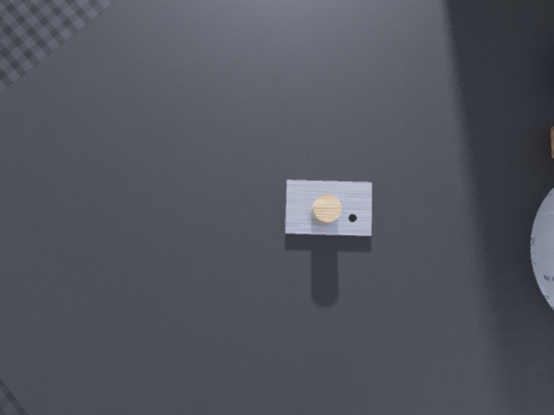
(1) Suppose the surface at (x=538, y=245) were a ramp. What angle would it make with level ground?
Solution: approximately 89 deg
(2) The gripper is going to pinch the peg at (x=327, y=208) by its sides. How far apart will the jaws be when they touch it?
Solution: approximately 3.2 centimetres
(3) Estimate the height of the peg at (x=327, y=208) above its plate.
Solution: approximately 3.5 centimetres
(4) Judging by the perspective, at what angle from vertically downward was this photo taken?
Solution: approximately 6 deg
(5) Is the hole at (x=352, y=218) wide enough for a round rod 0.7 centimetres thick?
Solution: yes
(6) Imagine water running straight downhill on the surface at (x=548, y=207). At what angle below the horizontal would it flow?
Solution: approximately 89 deg
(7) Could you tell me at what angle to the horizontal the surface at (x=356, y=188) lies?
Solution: approximately 0 deg
